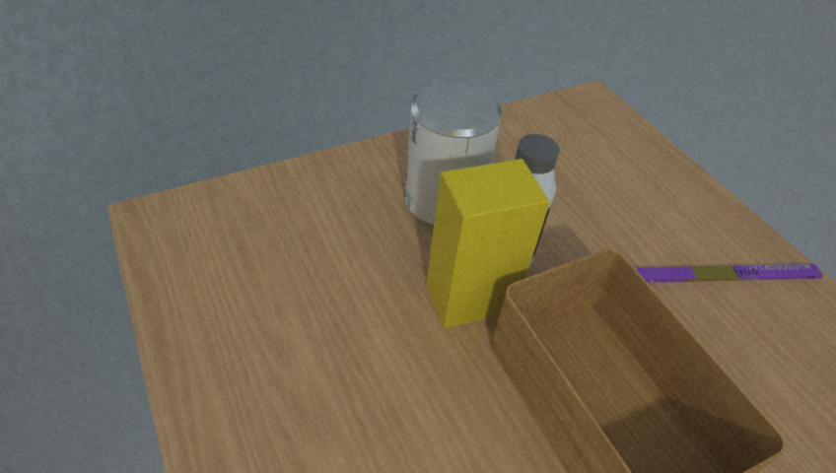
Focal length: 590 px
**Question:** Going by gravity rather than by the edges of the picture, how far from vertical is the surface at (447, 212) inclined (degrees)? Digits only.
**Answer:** 0

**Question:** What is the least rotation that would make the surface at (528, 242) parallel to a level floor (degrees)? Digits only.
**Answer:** 90

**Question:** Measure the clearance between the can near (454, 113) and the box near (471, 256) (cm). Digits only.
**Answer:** 5.4

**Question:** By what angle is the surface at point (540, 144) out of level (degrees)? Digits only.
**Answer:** 0

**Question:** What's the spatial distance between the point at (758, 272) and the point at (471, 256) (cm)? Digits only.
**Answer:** 28.7

